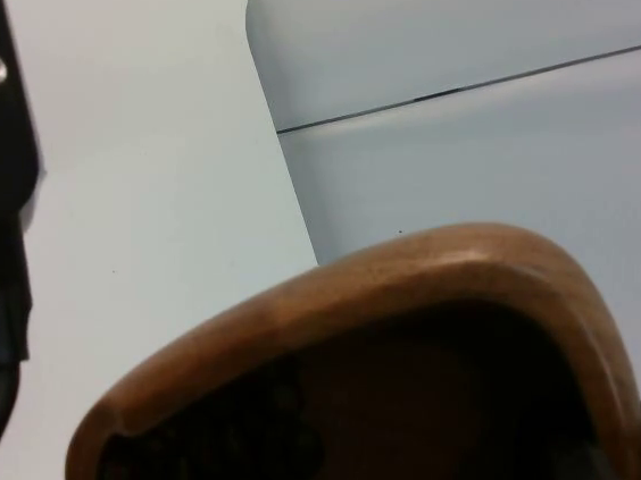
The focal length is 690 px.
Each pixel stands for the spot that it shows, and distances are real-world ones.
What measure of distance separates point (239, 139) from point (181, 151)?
2.75 inches

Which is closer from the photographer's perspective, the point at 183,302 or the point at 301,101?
the point at 183,302

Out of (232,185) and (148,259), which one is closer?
(148,259)

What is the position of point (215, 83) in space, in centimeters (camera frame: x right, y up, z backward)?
(-8.3, 12.4, -55.5)

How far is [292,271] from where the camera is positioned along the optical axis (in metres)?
0.61

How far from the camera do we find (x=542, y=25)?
1.613ft

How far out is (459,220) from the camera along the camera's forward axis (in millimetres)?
584

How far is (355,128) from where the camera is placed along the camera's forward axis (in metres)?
0.60

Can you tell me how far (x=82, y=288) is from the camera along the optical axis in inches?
17.01

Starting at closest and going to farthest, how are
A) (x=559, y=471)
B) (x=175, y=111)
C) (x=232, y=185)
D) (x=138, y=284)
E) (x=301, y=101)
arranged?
(x=559, y=471) → (x=138, y=284) → (x=175, y=111) → (x=232, y=185) → (x=301, y=101)

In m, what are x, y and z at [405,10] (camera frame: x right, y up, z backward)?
(0.065, 0.175, -0.539)

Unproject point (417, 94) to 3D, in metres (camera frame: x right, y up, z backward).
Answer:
(0.078, 0.116, -0.560)

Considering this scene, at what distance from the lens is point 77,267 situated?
43.1cm

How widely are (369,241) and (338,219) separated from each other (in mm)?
37

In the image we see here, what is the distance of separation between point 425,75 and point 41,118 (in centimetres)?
28.6

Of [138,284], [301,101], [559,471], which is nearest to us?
[559,471]

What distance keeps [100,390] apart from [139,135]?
175mm

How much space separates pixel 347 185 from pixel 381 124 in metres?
0.07

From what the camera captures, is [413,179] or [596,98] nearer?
[596,98]

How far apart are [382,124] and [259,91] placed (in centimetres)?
11.0

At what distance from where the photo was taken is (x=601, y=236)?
0.53 m

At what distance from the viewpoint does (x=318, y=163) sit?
2.092 feet

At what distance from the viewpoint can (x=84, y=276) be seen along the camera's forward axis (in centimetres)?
43.5
